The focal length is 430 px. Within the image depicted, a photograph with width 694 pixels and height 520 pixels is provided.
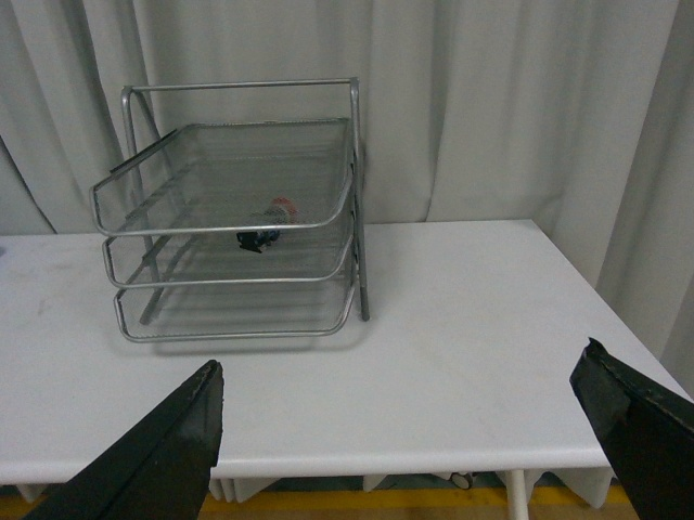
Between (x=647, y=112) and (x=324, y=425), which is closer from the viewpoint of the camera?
(x=324, y=425)

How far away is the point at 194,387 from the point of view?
88 mm

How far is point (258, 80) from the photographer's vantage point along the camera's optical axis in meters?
0.618

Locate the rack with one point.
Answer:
[355, 195]

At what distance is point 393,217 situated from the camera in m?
0.753

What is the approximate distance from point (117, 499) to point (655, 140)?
83.1 centimetres

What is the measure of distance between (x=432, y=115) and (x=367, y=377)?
418 millimetres

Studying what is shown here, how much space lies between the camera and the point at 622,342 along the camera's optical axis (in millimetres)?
491

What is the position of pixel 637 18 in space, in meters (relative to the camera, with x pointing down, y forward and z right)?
(-0.329, 0.570, 0.386)

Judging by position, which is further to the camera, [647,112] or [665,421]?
[647,112]

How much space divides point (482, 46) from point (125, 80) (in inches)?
20.12

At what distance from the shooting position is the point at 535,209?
0.749 meters

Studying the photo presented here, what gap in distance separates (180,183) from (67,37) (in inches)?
9.30

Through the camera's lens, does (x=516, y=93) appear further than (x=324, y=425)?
Yes

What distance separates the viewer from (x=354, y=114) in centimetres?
49.0

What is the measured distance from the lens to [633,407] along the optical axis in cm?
8.1

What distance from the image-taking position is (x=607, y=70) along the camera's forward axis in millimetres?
617

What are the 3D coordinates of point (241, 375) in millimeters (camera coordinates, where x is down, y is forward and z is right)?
(119, 466, -115)
